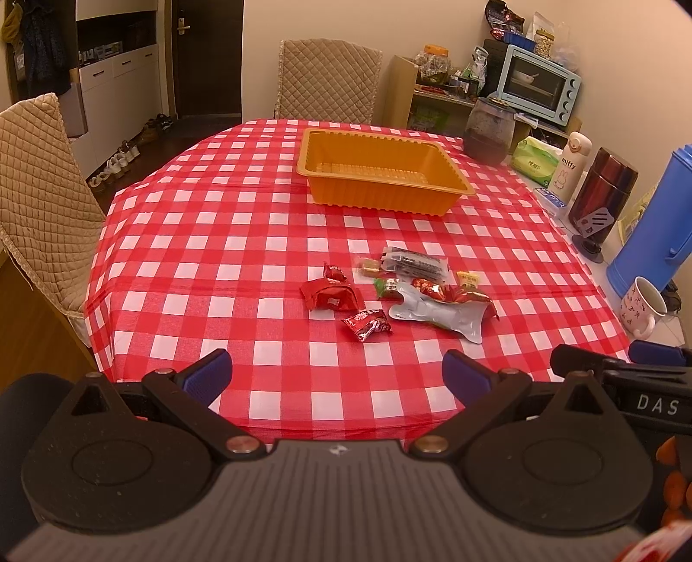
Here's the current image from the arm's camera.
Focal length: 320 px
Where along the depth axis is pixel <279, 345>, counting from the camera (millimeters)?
Its depth is about 311 millimeters.

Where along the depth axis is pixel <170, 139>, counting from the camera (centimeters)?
244 centimeters, roughly.

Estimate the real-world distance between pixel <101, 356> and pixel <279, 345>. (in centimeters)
Estimated: 28 centimeters.

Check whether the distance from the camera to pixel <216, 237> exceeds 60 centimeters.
no

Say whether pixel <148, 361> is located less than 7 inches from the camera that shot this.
no

